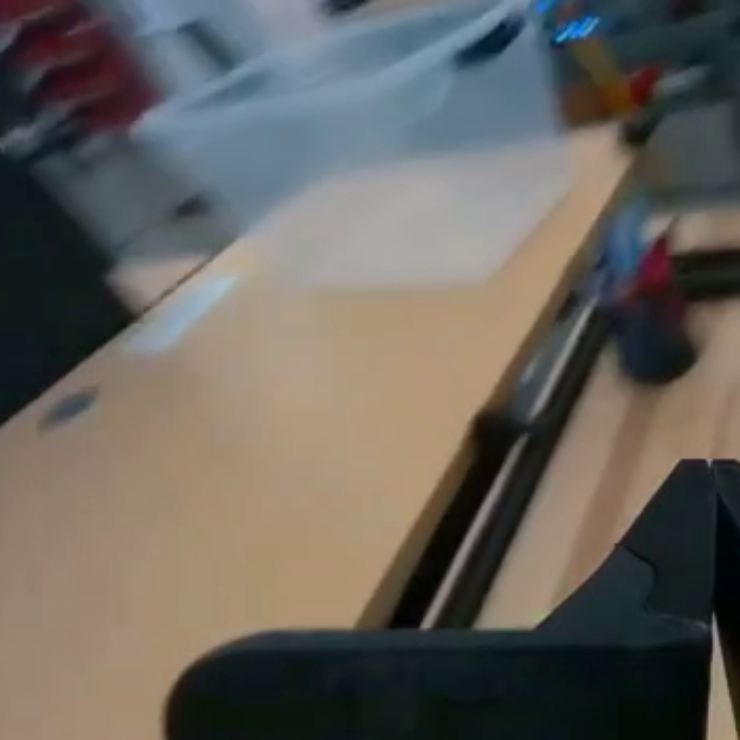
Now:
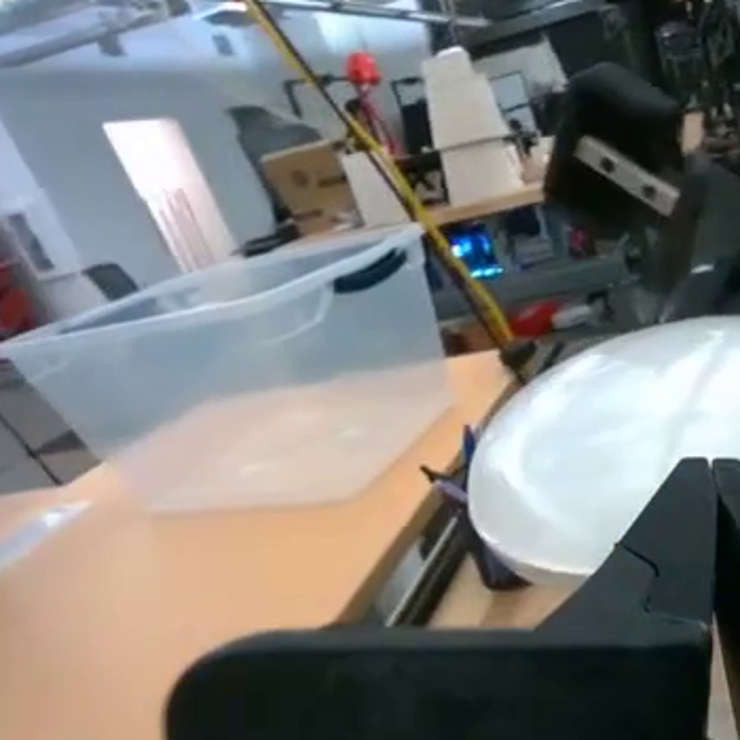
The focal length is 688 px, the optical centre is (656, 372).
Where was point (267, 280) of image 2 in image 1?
[380, 54]
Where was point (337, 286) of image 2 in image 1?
[454, 63]
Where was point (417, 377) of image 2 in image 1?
[537, 157]
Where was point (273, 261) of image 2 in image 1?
[381, 29]
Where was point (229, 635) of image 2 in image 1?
[387, 411]
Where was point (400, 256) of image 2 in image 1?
[514, 26]
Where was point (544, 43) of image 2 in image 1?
out of view
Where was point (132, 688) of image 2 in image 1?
[313, 451]
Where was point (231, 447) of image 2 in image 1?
[362, 230]
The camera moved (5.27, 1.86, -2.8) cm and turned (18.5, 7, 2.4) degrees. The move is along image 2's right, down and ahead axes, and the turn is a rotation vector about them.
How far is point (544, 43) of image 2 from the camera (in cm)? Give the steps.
In image 1: out of view, so can't triangulate
Depth ≈ 452.9 cm
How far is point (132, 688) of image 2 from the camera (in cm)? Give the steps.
In image 1: (313, 451)
Lens distortion: too large to triangulate
Depth ≈ 58.6 cm
